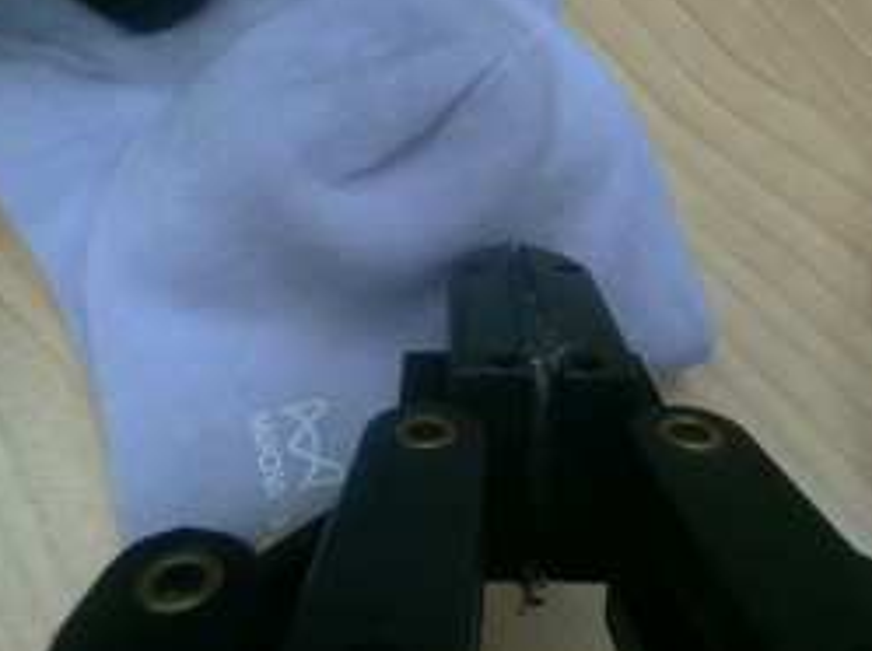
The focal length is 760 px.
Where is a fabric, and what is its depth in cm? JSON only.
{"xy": [250, 166], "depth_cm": 8.6}
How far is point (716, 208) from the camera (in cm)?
12.8
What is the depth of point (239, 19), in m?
0.125
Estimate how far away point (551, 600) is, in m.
0.095
